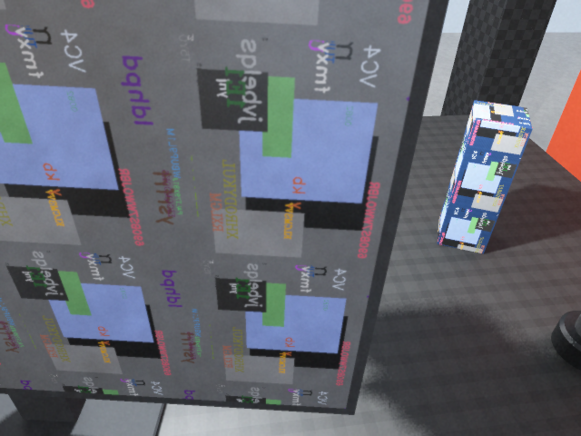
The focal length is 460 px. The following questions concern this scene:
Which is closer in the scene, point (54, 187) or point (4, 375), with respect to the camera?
point (54, 187)

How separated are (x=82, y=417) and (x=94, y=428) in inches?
0.79

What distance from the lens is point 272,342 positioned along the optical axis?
35.9 centimetres

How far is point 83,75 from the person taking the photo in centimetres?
23.3

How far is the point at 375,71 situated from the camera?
22.6cm

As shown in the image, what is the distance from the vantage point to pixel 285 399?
0.406 m

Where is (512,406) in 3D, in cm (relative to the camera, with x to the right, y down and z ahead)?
(24.7, 21.0, 51.0)

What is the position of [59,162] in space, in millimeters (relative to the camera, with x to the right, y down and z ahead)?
(-134, -32, 266)

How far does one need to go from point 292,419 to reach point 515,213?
546 mm

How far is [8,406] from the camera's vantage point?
0.478 meters

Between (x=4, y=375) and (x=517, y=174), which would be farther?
(x=517, y=174)

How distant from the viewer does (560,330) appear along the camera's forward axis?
0.559 meters

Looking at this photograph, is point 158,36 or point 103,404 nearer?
point 158,36

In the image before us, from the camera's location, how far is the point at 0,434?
0.454 m

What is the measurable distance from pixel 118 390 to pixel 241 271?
0.194 metres

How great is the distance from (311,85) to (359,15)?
4.0 centimetres

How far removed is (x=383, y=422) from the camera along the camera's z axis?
0.489 metres

